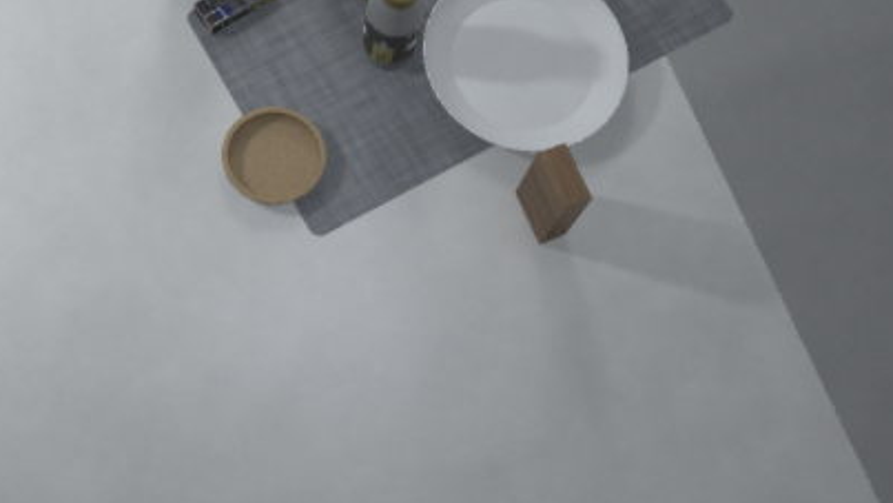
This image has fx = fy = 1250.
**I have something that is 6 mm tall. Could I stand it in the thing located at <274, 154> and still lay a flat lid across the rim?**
yep

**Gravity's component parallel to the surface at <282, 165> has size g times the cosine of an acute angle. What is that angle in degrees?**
90

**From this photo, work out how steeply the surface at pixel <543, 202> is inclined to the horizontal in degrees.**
90

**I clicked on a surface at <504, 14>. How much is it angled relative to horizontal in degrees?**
0

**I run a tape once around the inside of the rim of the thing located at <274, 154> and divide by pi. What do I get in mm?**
75

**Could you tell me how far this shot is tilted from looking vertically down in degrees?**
19

